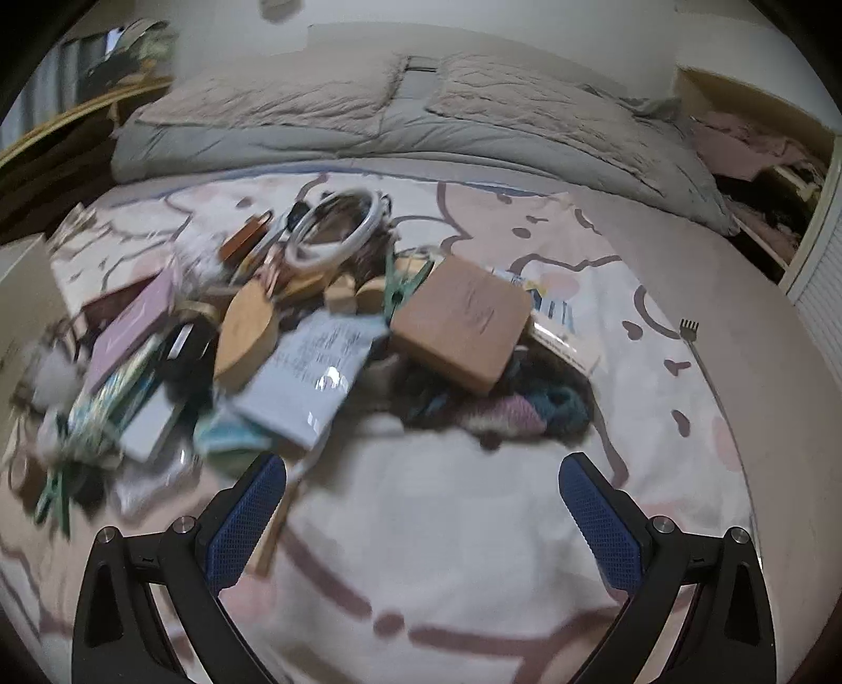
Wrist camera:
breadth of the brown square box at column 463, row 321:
0.062 m
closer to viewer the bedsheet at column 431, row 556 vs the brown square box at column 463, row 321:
the bedsheet
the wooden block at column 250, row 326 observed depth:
0.155 m
